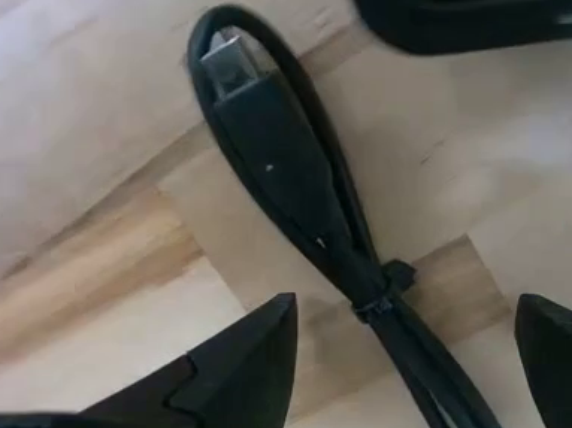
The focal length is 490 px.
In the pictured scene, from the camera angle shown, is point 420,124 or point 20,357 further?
point 20,357

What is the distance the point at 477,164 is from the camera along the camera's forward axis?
9.4cm

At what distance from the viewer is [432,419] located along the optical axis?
10.3 centimetres

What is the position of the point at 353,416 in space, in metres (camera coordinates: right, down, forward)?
(0.016, 0.048, 0.112)

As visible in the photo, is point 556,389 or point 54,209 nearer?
point 556,389

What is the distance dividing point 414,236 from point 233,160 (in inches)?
1.60

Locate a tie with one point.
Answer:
(324, 234)

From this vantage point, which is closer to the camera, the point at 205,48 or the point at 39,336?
the point at 205,48

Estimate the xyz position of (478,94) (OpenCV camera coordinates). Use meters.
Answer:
(0.038, -0.024, 0.091)

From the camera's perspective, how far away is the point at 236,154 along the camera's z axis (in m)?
0.087

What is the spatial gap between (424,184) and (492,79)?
24mm

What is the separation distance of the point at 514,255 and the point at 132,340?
0.089m

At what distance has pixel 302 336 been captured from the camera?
0.360 ft

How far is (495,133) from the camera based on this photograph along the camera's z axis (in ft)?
0.303

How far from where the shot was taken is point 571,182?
0.091 meters

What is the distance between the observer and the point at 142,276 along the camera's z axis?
0.114 meters

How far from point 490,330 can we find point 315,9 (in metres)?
0.076

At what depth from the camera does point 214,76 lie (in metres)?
0.084
